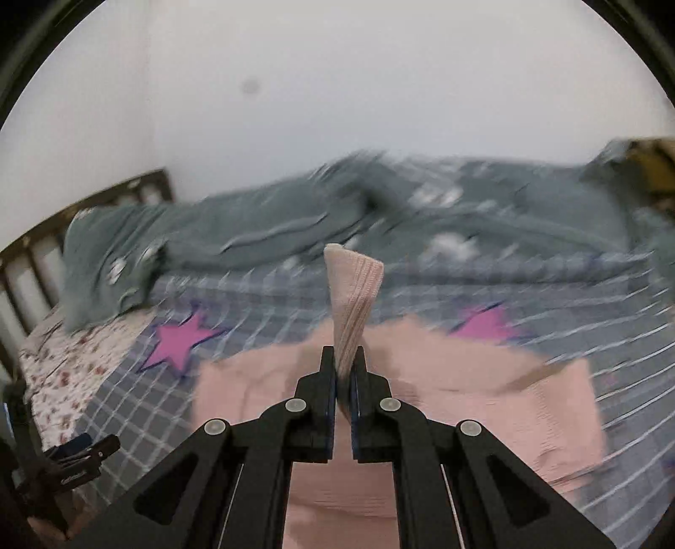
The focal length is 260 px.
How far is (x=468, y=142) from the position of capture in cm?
57.8

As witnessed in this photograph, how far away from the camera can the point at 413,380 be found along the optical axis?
9.91 inches

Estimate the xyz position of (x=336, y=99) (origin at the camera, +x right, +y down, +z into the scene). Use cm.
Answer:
(-1.8, -54.5, 60.8)

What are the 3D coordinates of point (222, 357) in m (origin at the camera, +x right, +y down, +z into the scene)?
(-0.164, 0.096, 0.320)

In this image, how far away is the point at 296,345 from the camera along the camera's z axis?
0.332m

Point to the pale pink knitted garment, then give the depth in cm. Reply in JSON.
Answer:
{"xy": [485, 406], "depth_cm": 20.7}

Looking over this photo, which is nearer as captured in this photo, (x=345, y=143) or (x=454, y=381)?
(x=454, y=381)

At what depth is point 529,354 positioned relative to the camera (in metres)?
0.248

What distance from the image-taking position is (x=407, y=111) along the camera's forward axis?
1.917 feet

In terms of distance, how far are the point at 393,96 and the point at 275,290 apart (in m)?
0.614

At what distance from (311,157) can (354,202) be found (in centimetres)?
42.6

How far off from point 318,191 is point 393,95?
1.429ft

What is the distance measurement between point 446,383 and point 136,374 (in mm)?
436

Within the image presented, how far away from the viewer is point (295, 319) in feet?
1.270

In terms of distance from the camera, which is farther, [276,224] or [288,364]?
[276,224]

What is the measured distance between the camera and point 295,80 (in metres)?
0.594

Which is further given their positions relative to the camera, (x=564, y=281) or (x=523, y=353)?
(x=564, y=281)

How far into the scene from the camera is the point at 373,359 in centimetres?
28.5

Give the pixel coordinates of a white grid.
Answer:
(131, 418)
